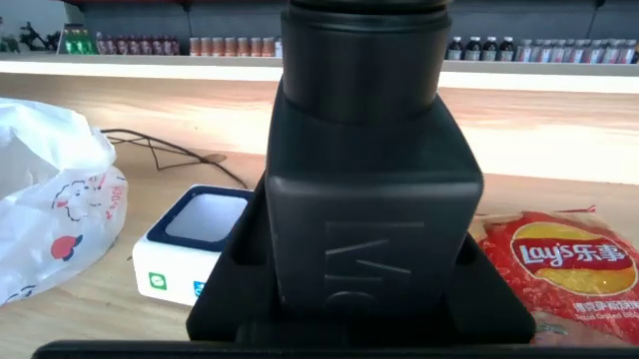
**the camera and the scanner near (x=195, y=259) less than 70 centimetres apart?**
Yes.

**Give an estimate of the distance between the shopping bag near (x=50, y=219) and the surface at (x=289, y=123).**
37.0 centimetres.

**I'd like the distance from the camera to the chips bag near (x=564, y=274).**
23.4 centimetres.

**What distance is the shopping bag near (x=50, y=219) from the camera at?**
32.2 centimetres.

